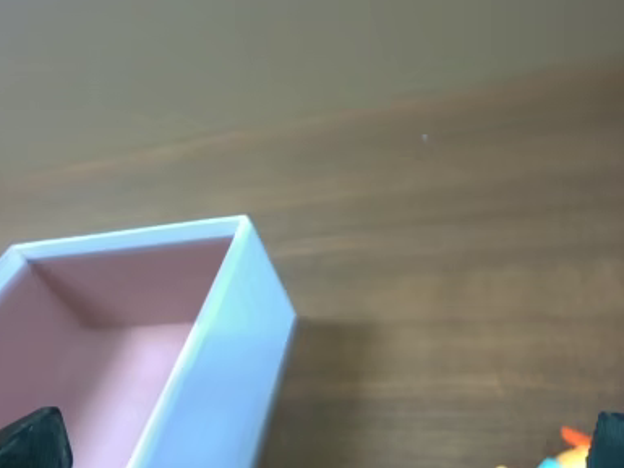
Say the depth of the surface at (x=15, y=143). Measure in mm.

750 millimeters

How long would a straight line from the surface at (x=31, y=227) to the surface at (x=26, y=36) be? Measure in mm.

229 millimeters

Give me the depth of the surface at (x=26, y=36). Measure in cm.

64 centimeters

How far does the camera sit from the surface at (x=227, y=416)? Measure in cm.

27 centimeters

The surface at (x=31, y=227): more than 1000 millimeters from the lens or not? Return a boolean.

false

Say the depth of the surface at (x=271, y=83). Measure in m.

0.62 meters

